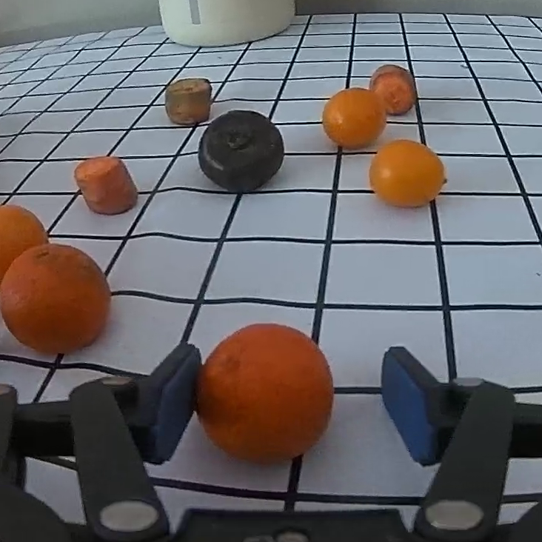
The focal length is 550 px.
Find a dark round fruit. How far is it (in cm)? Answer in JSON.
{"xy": [242, 148], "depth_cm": 26.6}
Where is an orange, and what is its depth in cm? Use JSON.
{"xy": [263, 392], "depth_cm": 13.2}
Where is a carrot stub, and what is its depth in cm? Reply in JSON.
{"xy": [106, 188], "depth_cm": 25.8}
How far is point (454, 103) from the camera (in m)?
0.349
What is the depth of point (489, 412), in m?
0.082
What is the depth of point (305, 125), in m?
0.333
